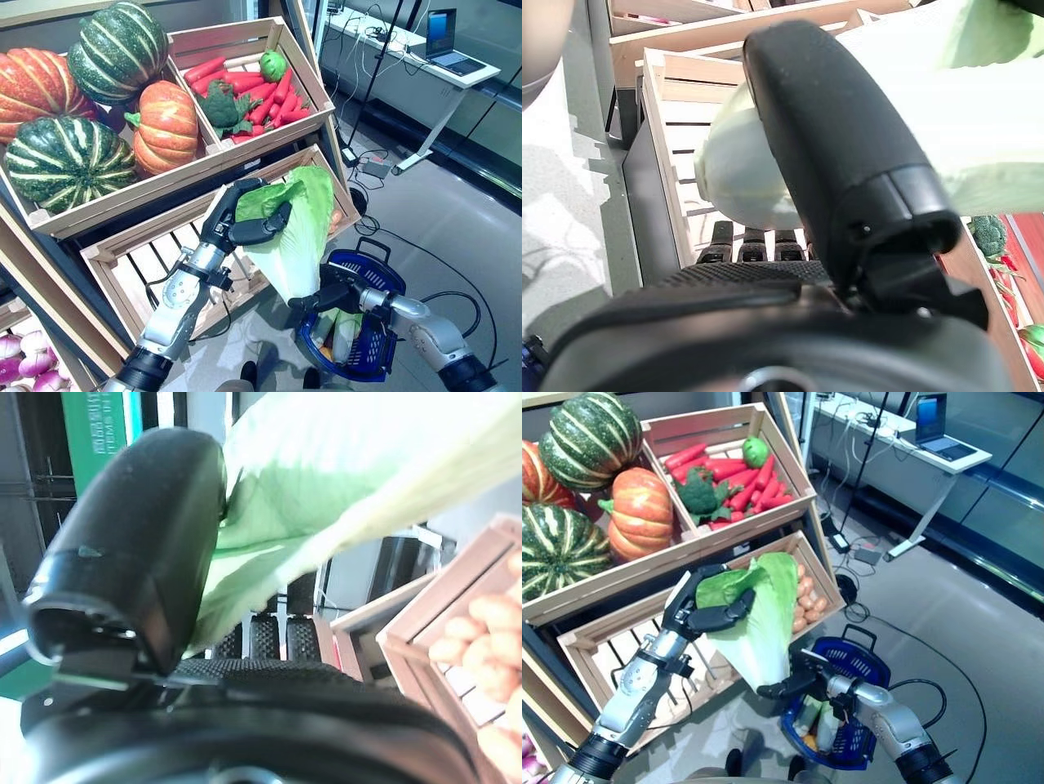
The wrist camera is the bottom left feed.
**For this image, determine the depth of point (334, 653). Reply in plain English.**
The distance from the camera to point (334, 653) is 53.7 cm.

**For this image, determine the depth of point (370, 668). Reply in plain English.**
The distance from the camera to point (370, 668) is 53.8 cm.

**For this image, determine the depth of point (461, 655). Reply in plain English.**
The distance from the camera to point (461, 655) is 51.8 cm.

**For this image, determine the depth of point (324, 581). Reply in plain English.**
The distance from the camera to point (324, 581) is 167.4 cm.

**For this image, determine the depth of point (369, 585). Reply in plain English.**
The distance from the camera to point (369, 585) is 169.8 cm.

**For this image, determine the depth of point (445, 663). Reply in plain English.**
The distance from the camera to point (445, 663) is 56.2 cm.

